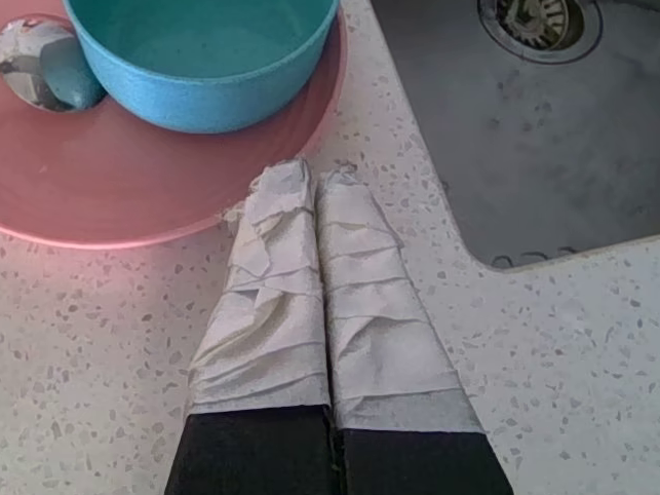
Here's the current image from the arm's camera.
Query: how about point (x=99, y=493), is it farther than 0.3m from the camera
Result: Nope
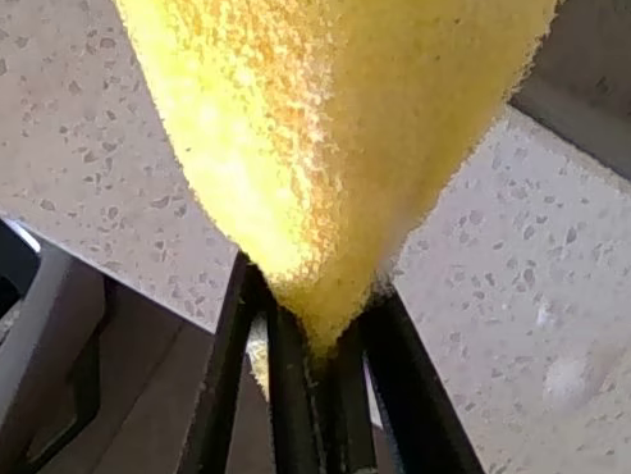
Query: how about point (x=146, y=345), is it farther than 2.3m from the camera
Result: Nope
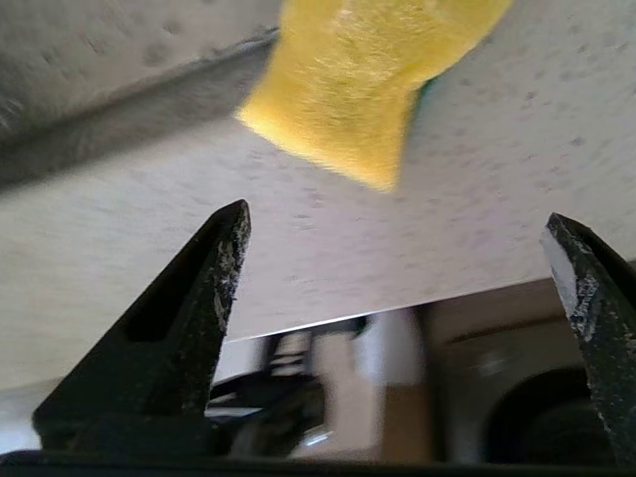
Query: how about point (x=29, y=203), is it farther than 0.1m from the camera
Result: Yep
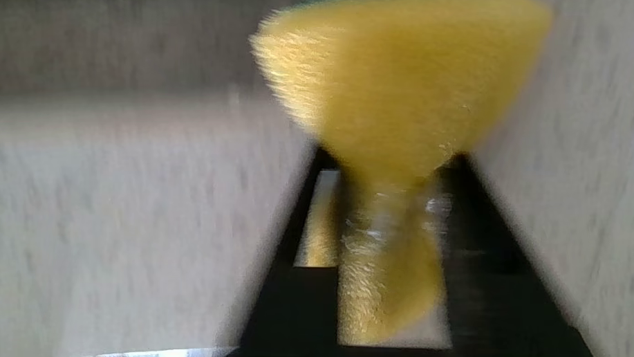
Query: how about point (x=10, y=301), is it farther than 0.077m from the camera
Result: Yep
